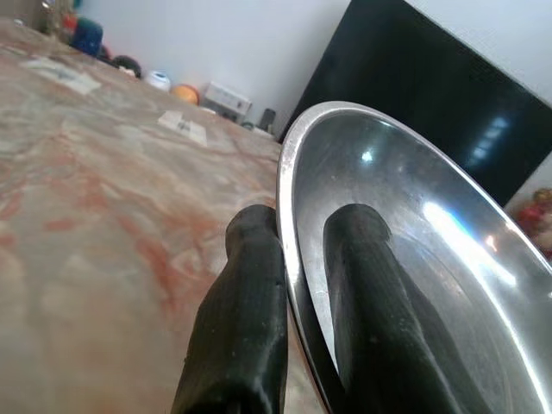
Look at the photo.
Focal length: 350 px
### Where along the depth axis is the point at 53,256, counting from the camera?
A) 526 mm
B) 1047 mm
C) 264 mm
C)

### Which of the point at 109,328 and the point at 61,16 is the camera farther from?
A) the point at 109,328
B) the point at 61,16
B)

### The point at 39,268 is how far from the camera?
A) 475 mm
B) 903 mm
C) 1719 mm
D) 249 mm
D)

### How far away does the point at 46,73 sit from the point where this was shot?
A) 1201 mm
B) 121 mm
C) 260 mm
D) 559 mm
D)

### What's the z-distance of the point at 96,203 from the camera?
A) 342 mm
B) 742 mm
A)

